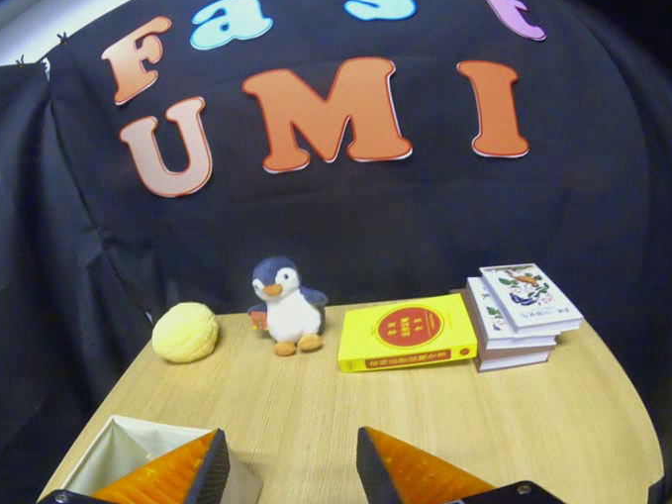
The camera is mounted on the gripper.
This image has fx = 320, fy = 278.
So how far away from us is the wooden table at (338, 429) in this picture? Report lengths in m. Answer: 0.444 m
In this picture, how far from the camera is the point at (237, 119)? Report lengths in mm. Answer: 737 mm
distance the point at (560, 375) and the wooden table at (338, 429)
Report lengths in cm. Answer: 42.5 cm
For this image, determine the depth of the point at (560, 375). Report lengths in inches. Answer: 17.8 in
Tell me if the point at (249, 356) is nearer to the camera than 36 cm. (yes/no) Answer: No
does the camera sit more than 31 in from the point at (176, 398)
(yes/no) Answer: No
